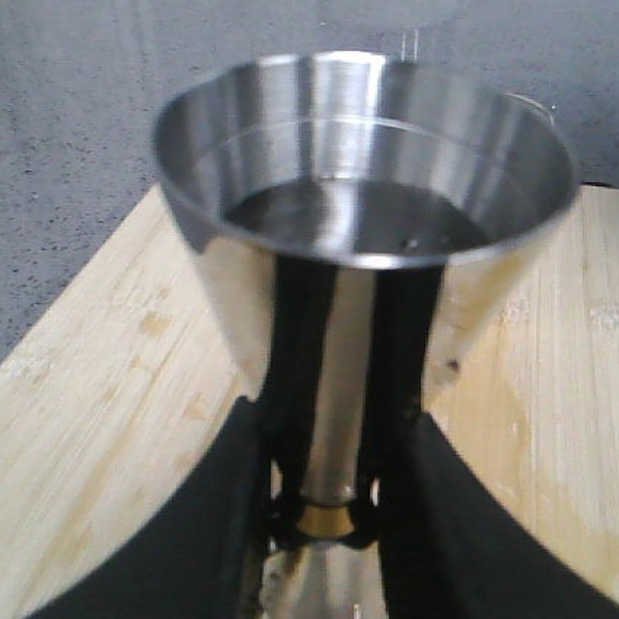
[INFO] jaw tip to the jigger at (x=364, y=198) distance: 1.7 inches.
